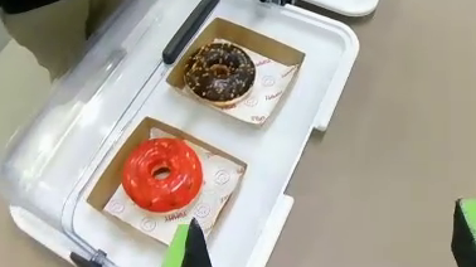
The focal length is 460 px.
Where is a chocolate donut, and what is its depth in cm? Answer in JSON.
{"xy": [221, 73], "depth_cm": 58.7}
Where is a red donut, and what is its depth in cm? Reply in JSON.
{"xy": [161, 174], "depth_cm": 51.7}
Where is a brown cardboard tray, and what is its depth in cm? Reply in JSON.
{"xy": [221, 29], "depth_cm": 63.6}
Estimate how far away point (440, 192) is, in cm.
54.7
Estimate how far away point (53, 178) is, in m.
0.35
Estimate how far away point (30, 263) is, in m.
0.44
